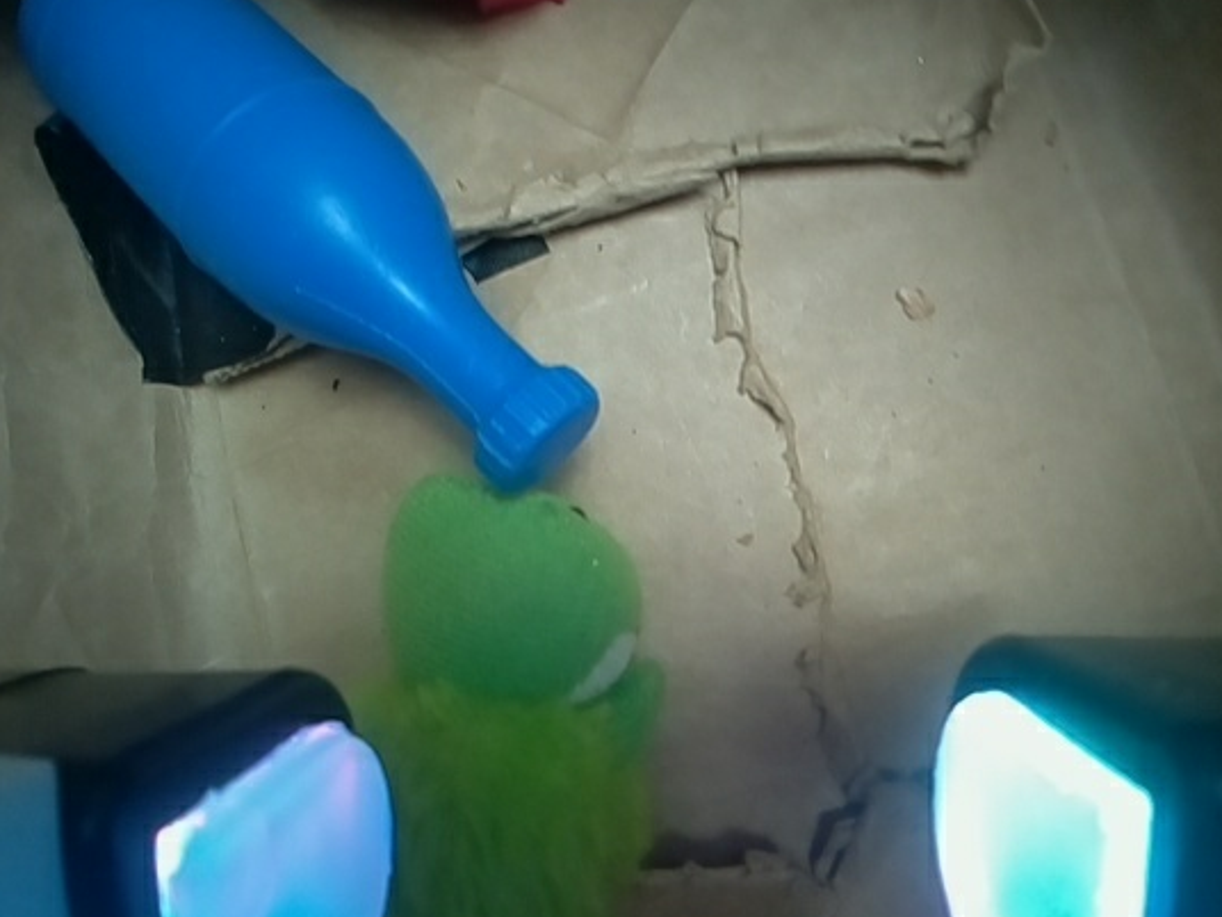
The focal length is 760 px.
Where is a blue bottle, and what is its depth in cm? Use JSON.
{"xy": [267, 165], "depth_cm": 9.9}
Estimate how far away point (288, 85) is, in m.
0.103
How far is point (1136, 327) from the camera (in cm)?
11.7
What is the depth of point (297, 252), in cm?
10.0
